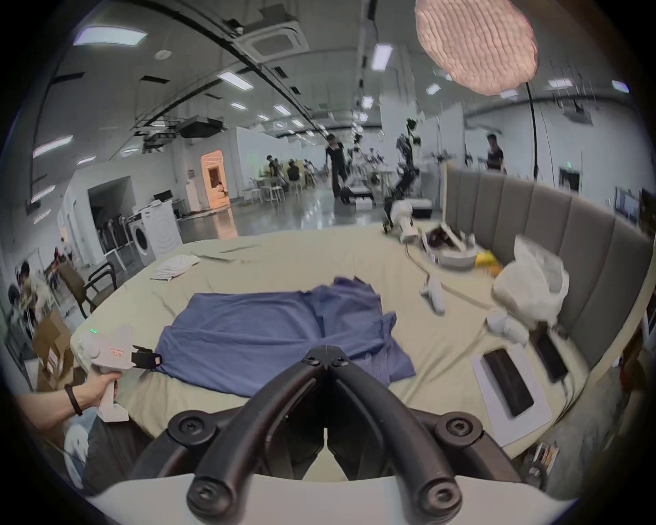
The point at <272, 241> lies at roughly 1.0m from the camera.
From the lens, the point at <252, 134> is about 6.0m away.
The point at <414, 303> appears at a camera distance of 0.5m.
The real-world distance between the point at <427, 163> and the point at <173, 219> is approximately 3.7m.
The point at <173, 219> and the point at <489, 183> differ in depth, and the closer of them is the point at <489, 183>.
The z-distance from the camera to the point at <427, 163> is 2.1m.
